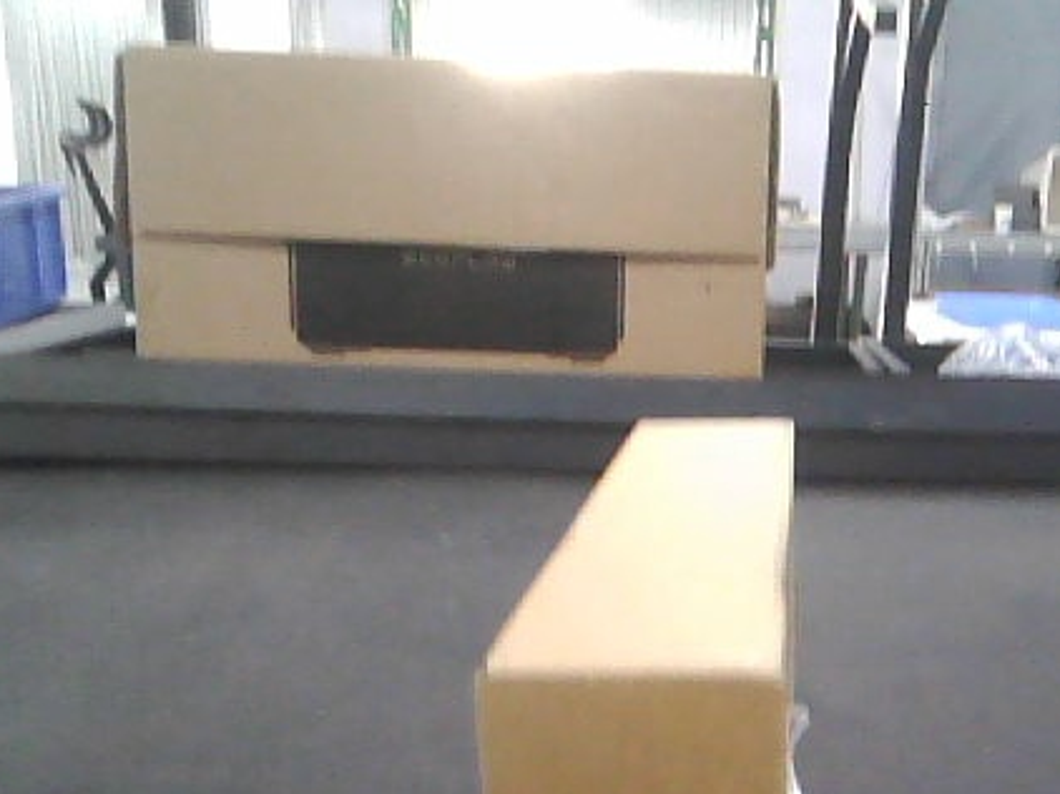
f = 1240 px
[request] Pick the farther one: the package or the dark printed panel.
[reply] I think the dark printed panel.
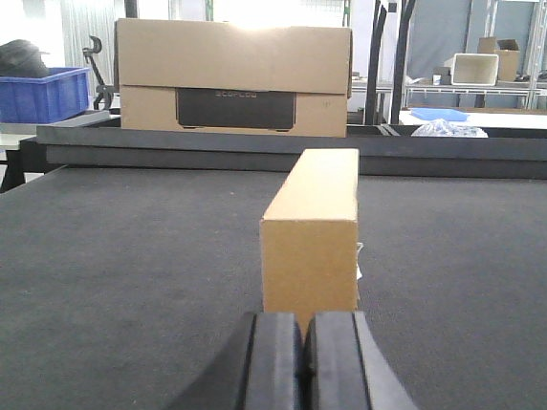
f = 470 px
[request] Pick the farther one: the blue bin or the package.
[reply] I think the blue bin.
